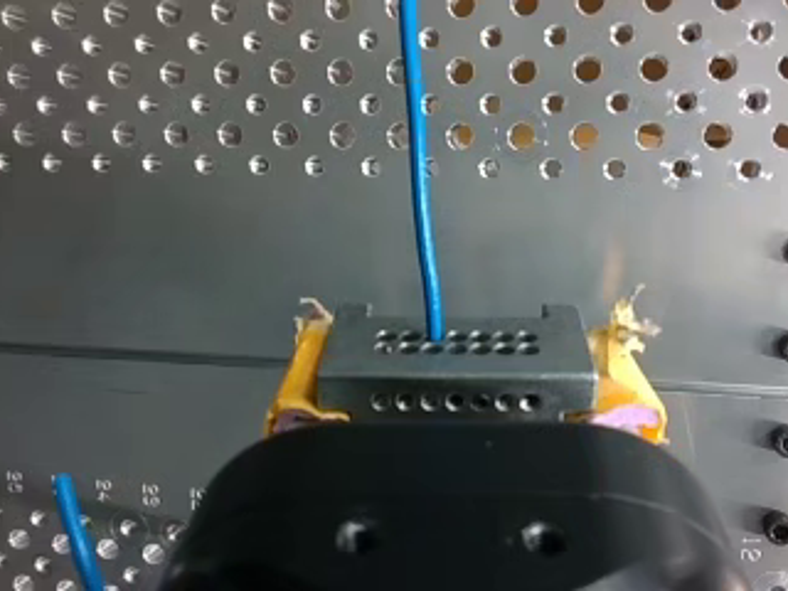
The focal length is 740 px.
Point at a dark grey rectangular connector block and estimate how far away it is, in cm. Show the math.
Position in the image: (508, 370)
Edges: (323, 363), (592, 363)
Size in the image = 592 - 323 = 269 px
Physical size ≈ 4.1 cm
Depth = focal length * physical size / size in the image = 740 * 4.1 / 269 = 11.3 cm
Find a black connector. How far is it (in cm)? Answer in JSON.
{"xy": [786, 437], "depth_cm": 23.7}
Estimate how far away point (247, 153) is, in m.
0.257
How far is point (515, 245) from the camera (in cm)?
24.6
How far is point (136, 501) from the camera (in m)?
0.288
